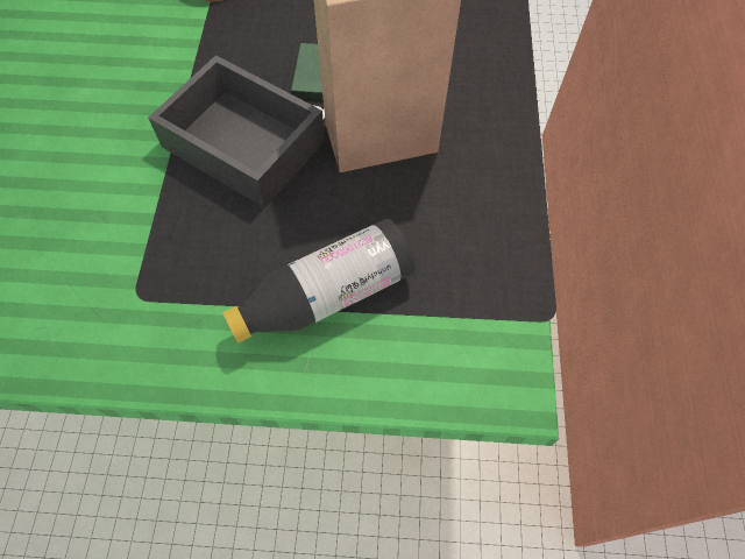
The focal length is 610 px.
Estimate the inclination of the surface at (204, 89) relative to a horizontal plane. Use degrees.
90
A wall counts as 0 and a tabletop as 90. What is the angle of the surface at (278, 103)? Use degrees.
0
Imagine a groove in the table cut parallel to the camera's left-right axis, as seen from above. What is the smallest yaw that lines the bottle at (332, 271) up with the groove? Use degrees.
29
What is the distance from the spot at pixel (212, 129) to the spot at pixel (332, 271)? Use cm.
25
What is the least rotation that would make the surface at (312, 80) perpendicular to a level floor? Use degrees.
90
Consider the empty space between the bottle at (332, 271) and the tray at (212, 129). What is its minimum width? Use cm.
9
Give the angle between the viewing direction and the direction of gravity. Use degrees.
27
